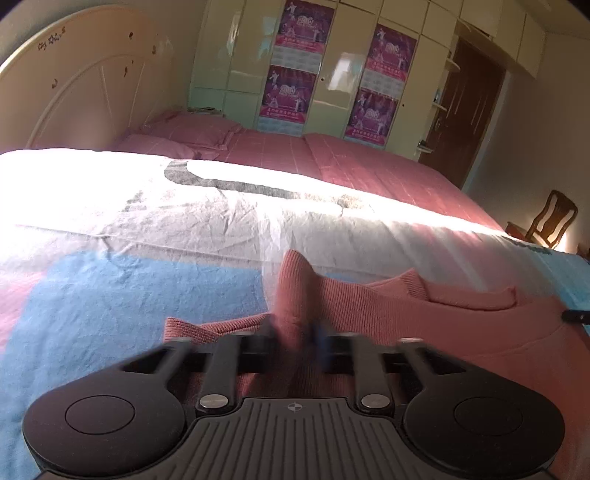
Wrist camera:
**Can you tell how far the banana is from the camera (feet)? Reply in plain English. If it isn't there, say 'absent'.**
absent

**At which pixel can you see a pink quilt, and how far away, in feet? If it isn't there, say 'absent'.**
(350,166), 3.9 feet

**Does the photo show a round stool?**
no

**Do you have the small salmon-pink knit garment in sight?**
yes

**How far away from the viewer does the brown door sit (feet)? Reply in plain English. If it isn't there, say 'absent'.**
Estimated at 8.3 feet.

